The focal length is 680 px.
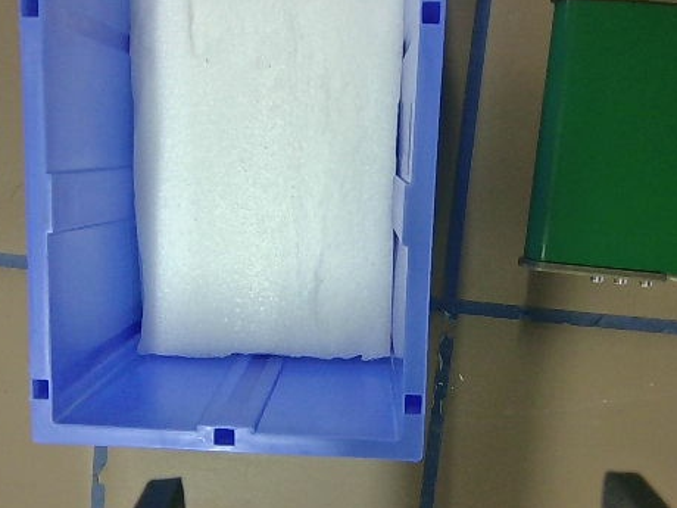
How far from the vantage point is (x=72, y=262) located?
37.1 centimetres

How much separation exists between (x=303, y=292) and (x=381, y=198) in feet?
0.261

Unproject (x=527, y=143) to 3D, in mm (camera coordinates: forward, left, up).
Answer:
(461, -128, 75)

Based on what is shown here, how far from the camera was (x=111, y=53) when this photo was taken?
0.409 m

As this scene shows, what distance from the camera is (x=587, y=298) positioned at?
47.4 cm

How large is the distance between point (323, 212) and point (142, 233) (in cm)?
11.8

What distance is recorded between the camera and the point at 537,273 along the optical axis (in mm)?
473

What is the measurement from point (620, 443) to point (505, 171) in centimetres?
21.1

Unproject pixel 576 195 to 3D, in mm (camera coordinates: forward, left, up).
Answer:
(393, -137, 34)

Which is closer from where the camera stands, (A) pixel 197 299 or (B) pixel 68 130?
(B) pixel 68 130

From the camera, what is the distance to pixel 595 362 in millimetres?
480

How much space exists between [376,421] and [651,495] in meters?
0.245

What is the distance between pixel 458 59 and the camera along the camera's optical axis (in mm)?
455

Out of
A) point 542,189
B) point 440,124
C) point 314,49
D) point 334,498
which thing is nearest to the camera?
point 542,189

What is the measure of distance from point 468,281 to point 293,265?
12.5cm

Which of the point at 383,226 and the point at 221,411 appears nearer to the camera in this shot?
the point at 221,411

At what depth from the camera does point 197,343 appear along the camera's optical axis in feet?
1.480

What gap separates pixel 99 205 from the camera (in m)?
0.399

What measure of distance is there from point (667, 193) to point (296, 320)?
0.237 metres

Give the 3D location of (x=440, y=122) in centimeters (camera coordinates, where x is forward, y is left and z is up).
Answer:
(46.1, -6.9, 8.9)

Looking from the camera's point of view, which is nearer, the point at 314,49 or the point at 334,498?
the point at 314,49

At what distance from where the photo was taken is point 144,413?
373 mm

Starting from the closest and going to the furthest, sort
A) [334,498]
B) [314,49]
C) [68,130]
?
[68,130] < [314,49] < [334,498]
